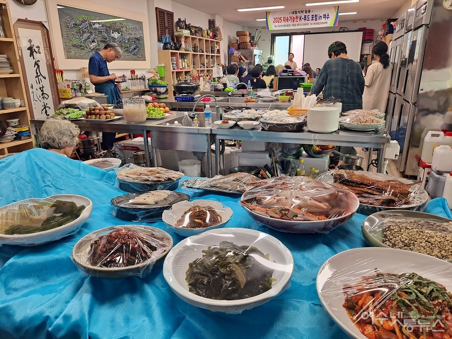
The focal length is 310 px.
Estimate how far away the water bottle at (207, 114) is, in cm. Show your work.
Opposite edges: (208, 104), (208, 127)
Real span ≈ 18.6 cm
Span in pixels = 127 - 104 = 23 px
Depth = focal length × real span / span in pixels = 310 × 18.6 / 23 = 250.7 cm
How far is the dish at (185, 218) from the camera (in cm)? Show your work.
Opposite edges: (166, 226), (230, 208)
Real span ≈ 21.4 cm
Span in pixels = √((230 - 166)² + (226 - 208)²) = 66 px
Depth = focal length × real span / span in pixels = 310 × 21.4 / 66 = 100.5 cm
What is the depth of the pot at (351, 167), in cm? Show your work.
Opposite edges: (337, 166), (363, 168)
Real span ≈ 26.0 cm
Span in pixels = √((363 - 337)² + (168 - 166)²) = 26 px
Depth = focal length × real span / span in pixels = 310 × 26.0 / 26 = 310.0 cm
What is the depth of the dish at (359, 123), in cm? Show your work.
Opposite edges: (339, 123), (384, 123)
Real span ≈ 35.9 cm
Span in pixels = 384 - 339 = 45 px
Depth = focal length × real span / span in pixels = 310 × 35.9 / 45 = 247.3 cm
